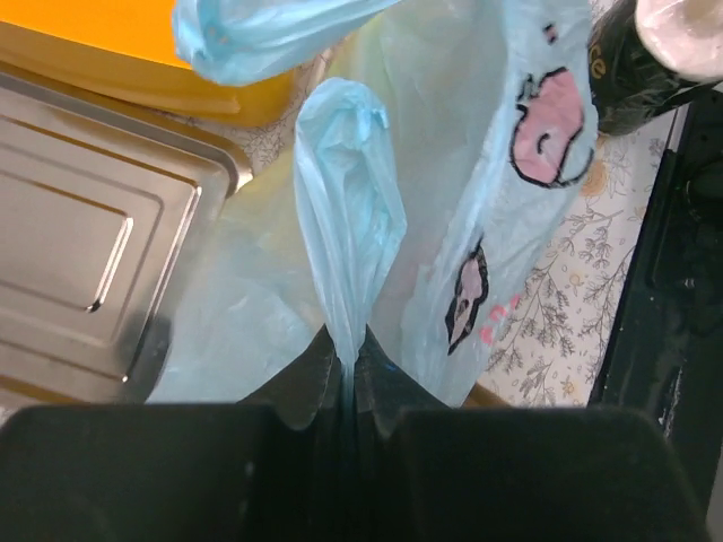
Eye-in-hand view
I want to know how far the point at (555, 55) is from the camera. 162 mm.
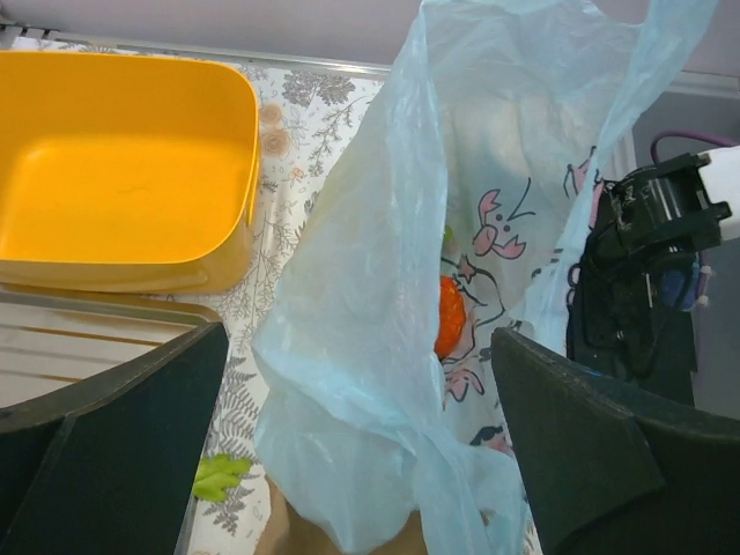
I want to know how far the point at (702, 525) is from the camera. 61 mm.
